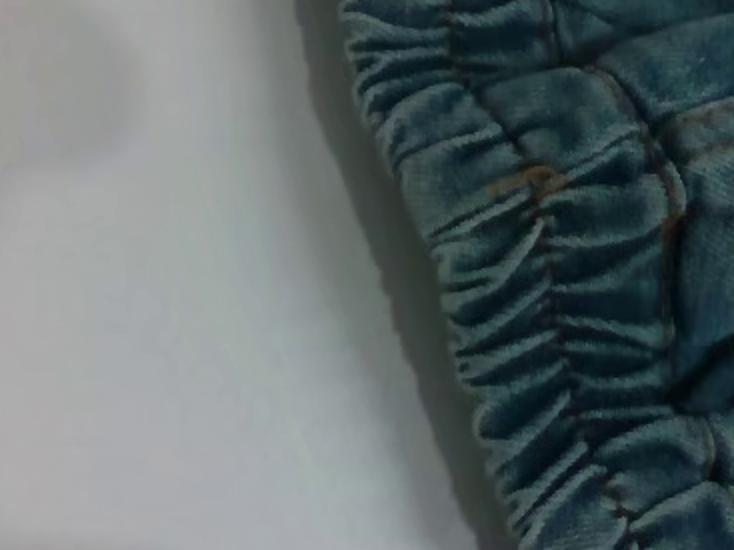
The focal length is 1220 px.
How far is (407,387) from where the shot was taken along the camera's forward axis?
0.211m

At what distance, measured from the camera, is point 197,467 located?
0.191m

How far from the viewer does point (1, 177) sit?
0.614 feet

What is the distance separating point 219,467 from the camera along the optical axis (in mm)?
193

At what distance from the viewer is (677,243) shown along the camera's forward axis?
0.218 metres

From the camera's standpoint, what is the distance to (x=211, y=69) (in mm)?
207

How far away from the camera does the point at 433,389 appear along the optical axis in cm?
21.3

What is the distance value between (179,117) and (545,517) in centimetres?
8.9

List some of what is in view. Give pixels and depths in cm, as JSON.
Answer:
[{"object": "gathered waist", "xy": [567, 371], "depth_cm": 20.8}]

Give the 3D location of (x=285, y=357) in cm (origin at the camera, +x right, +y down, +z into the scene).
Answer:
(-1.4, 1.4, 20.2)

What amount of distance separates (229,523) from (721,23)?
128 millimetres

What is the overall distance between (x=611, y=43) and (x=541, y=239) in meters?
0.047

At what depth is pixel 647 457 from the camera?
0.689 feet

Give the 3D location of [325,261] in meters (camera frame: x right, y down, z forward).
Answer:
(-0.007, -0.002, 0.209)

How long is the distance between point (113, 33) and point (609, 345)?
0.099 meters
